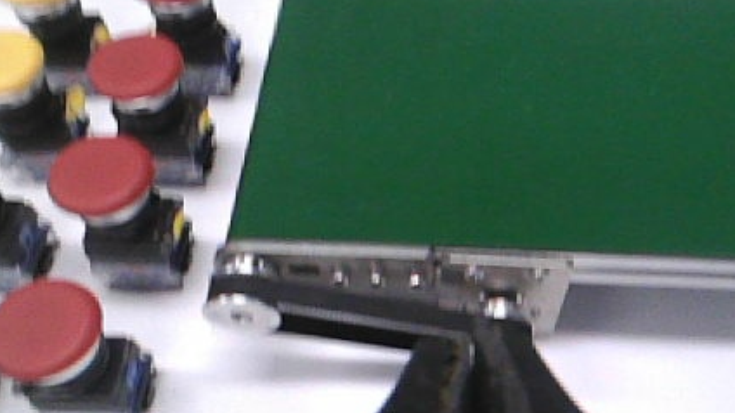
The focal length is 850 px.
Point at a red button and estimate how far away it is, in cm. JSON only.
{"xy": [103, 174], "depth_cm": 32.2}
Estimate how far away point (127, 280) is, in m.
0.368
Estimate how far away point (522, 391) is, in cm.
10.0
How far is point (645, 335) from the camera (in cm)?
37.0
